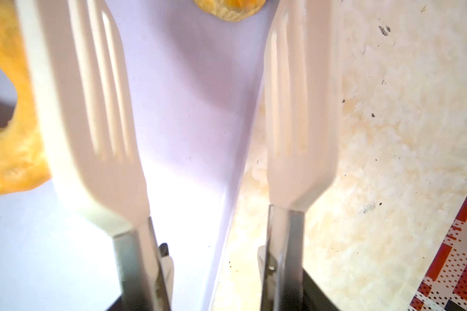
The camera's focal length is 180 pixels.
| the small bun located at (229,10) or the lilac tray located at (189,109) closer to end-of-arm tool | the lilac tray |
